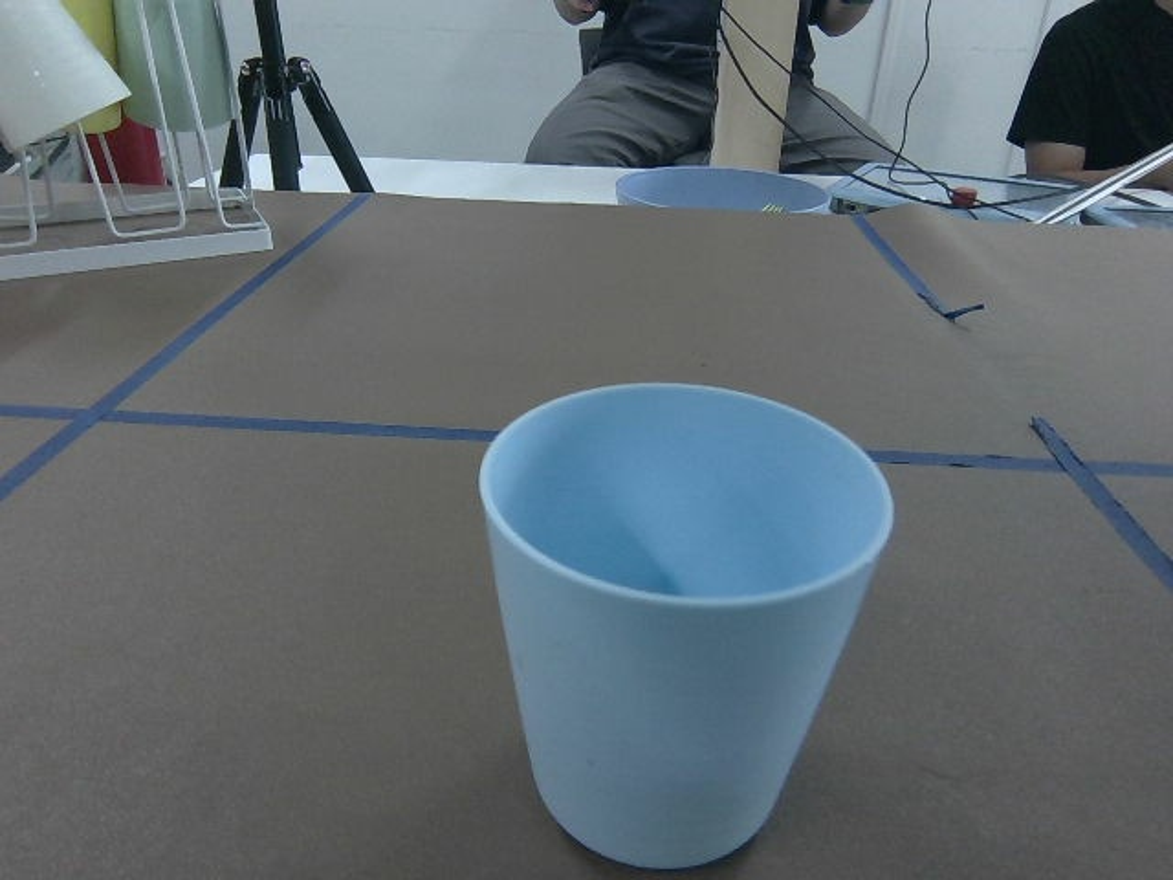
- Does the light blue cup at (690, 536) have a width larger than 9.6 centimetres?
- No
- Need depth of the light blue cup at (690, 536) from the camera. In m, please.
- About 0.209 metres
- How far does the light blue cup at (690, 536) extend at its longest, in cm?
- About 10.4 centimetres
